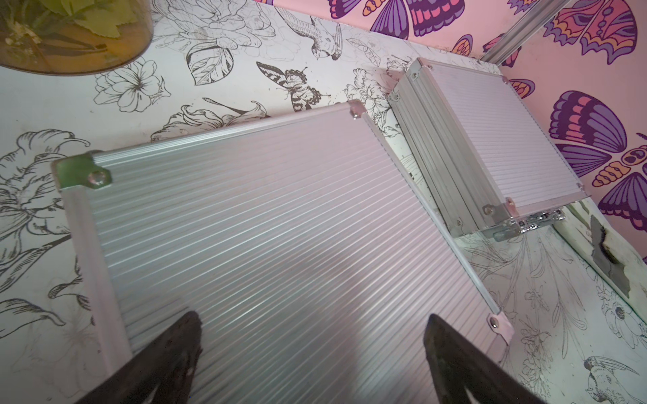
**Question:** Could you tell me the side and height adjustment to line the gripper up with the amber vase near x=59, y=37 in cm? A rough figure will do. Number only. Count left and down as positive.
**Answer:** (19, -11)

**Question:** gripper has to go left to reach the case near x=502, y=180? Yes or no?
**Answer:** no

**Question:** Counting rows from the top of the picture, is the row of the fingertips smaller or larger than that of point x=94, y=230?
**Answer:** larger

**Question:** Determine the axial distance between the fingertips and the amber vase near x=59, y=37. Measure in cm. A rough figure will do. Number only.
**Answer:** 14

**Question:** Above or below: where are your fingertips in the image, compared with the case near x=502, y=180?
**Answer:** below

